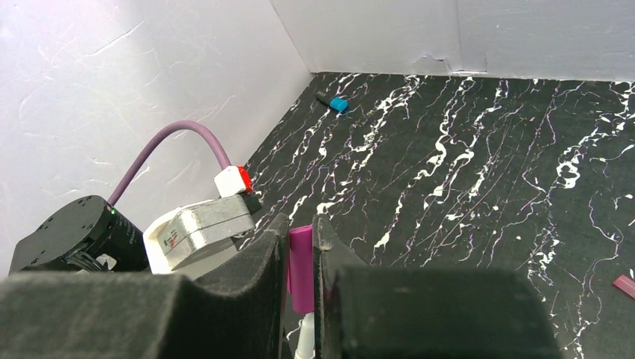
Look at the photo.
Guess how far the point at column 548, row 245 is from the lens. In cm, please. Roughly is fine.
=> Measured from the camera, the point at column 548, row 245 is 37 cm away.
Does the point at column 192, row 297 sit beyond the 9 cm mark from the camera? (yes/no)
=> No
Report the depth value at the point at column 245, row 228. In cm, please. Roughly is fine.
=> From the lens, the point at column 245, row 228 is about 19 cm away.
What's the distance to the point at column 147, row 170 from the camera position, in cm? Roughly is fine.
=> The point at column 147, row 170 sits 61 cm from the camera.
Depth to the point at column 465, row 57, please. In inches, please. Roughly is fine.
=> The point at column 465, row 57 lies at roughly 23 in from the camera.
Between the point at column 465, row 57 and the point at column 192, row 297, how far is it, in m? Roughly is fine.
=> A string stretched from the point at column 192, row 297 to the point at column 465, row 57 would measure 0.65 m.
